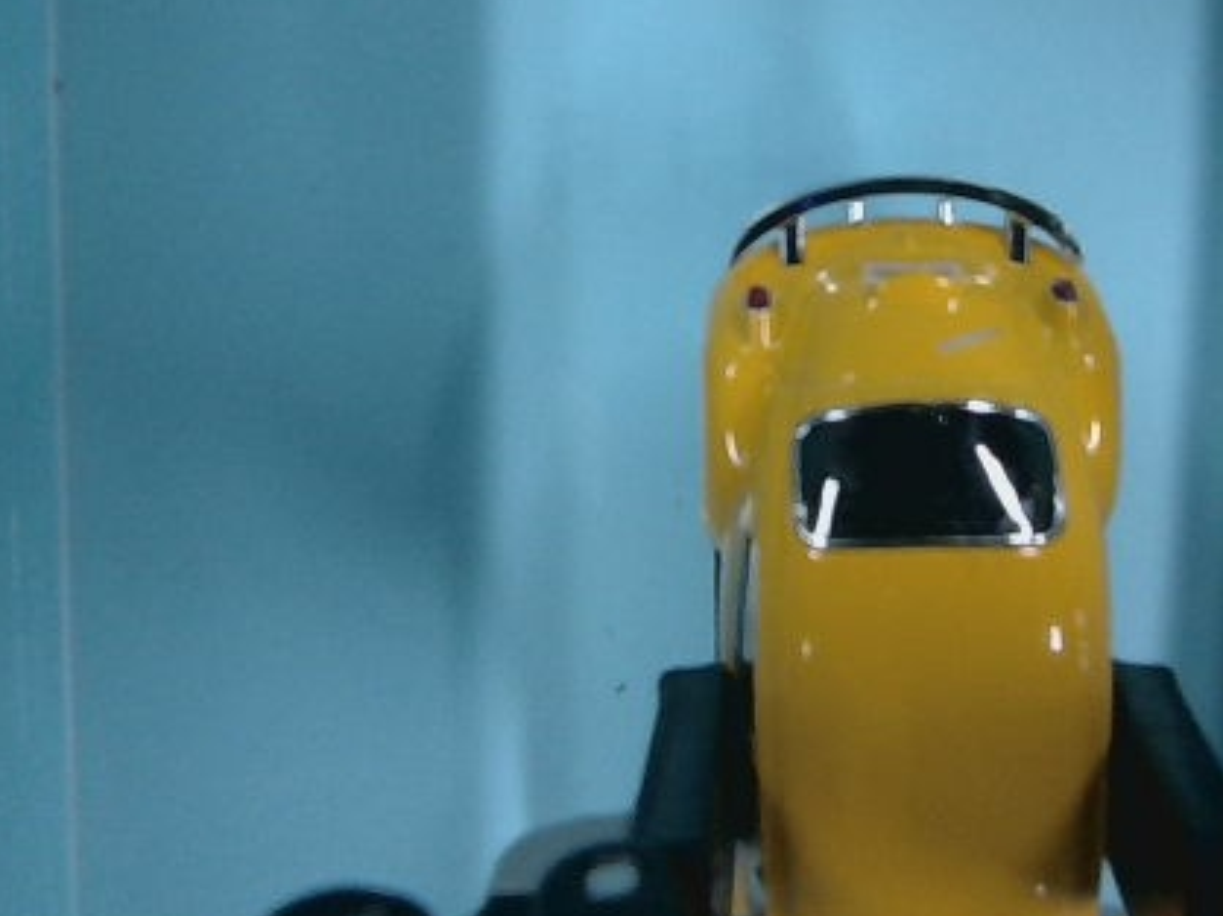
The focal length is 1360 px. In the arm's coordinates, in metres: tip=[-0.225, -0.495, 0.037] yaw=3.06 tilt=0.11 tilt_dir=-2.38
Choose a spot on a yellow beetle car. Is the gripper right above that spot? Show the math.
Yellow beetle car: at (914, 358)
Going straight down, the gripper lands at: (913, 747)
Gap right in the image ≈ -0.002 m
Gap up in the image ≈ 0.048 m
Image right, in the arm's axes = (cos(yaw), sin(yaw)) = (cos(3.06), sin(3.06)) = (-0.997, 0.082)
Image up, in the arm's axes = (-sin(yaw), cos(yaw)) = (-0.082, -0.997)
Move = gap right · image right + gap up · image up = -0.002 · (-0.997, 0.082) + 0.048 · (-0.082, -0.997) = (-0.002, -0.048) m
New position = tip + move = (-0.225, -0.495) + (-0.002, -0.048) = (-0.227, -0.543) m
Length of the move = √((-0.002)² + (-0.048)²) = 0.048 m
Lined up (within 0.02 m)? 0.048 ≥ 0.02, so no
